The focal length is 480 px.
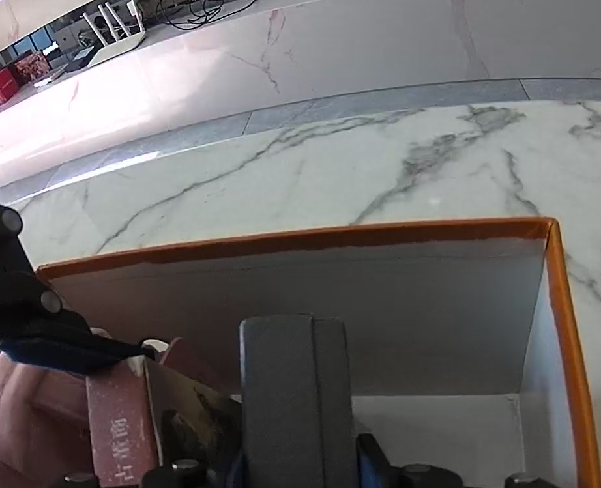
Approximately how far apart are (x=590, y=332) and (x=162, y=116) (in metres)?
1.475

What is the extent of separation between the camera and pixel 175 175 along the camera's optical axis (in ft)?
1.521

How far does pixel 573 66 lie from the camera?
115.4cm

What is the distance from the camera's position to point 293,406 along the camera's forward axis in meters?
0.122

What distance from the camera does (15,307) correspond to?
114 mm

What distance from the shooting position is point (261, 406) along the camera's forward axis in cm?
12.2

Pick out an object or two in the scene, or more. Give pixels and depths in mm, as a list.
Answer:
- orange-rimmed white cardboard box [566,309]: 118 mm
- white grey-veined marble table [442,172]: 357 mm
- upright dark grey rectangular case [293,413]: 120 mm

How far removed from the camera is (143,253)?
0.183 m

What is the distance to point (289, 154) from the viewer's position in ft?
1.414

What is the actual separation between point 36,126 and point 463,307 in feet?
5.834

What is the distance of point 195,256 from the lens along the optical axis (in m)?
0.179

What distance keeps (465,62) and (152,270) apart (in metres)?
1.272

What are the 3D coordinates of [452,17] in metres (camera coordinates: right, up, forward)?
(0.390, 0.610, 1.149)

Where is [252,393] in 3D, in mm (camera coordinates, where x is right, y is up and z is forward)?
(-13, -39, 124)

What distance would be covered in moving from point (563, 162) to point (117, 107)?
1.448 m

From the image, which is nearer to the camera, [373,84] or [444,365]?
[444,365]

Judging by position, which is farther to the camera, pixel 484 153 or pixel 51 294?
pixel 484 153

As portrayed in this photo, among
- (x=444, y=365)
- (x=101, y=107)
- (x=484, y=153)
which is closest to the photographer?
(x=444, y=365)
